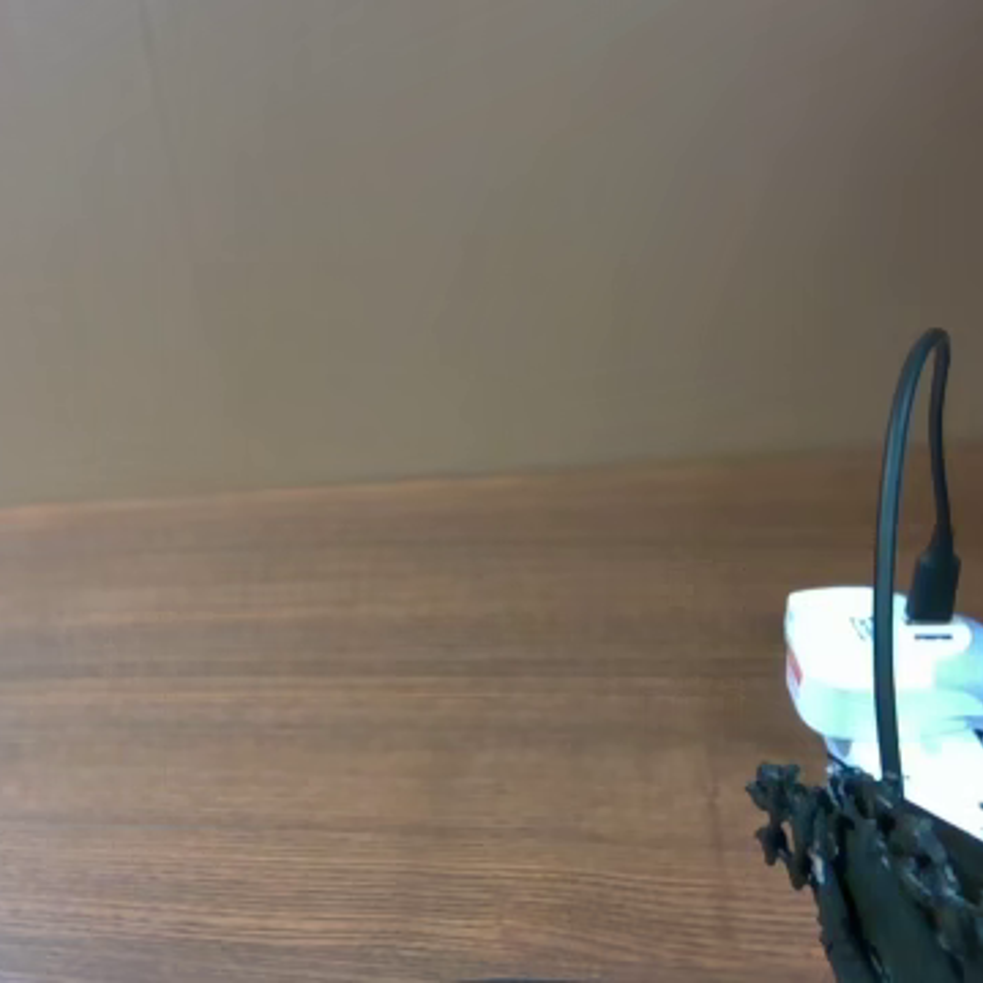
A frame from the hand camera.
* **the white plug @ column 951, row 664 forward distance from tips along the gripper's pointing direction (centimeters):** 18.6
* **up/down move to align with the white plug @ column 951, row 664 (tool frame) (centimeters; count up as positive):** -11.4
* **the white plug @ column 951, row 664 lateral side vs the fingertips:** right
